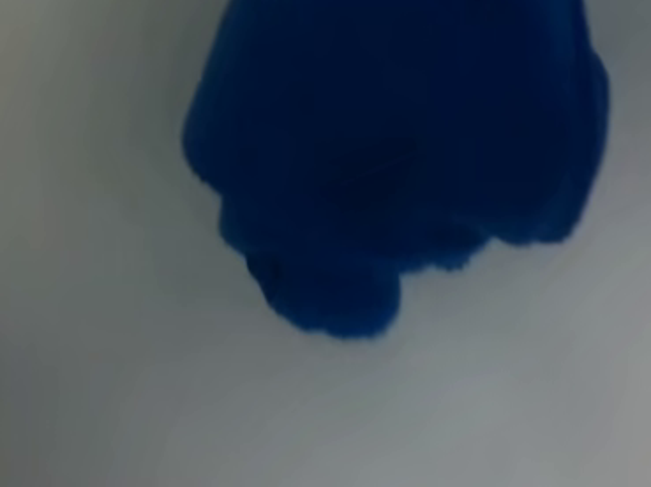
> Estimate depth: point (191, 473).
22.8 cm
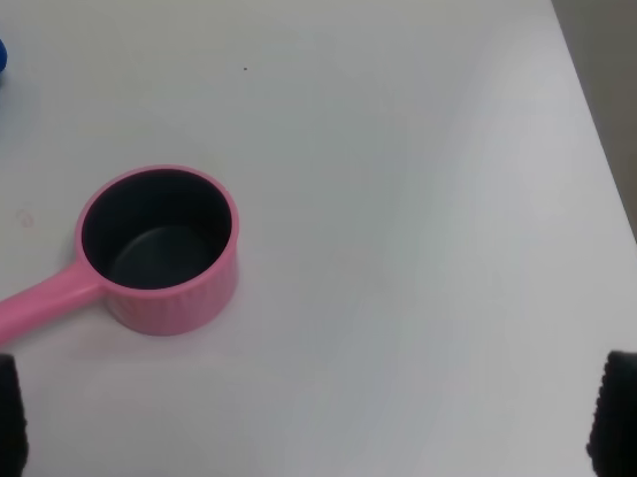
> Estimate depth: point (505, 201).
47.0 cm
